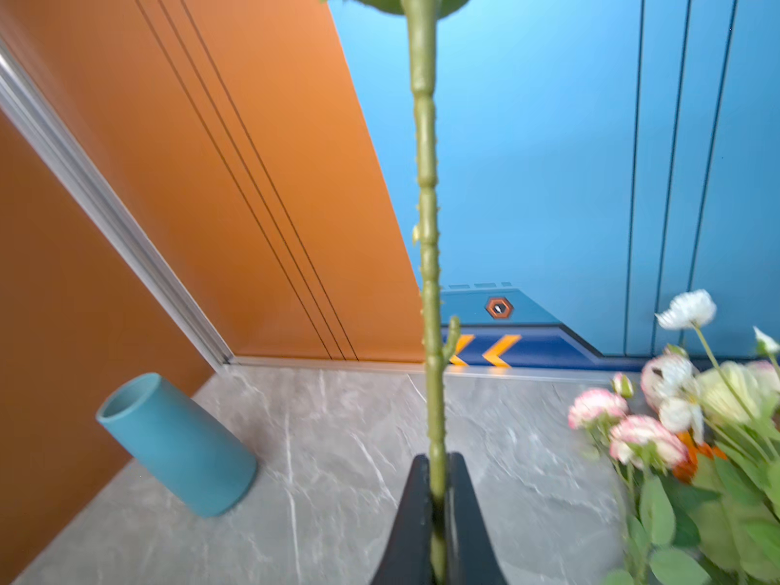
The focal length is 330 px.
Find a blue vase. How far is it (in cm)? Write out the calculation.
Location: (176, 439)
Opposite edges: (119, 388), (241, 498)
Apparent size = √((241 - 119)² + (498 - 388)²) = 164 px
True size ≈ 22.5 cm
Depth = focal length × true size / apparent size = 330 × 22.5 / 164 = 45.3 cm
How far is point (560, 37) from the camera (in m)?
0.339
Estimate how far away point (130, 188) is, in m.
0.642
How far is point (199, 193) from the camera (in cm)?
59.8
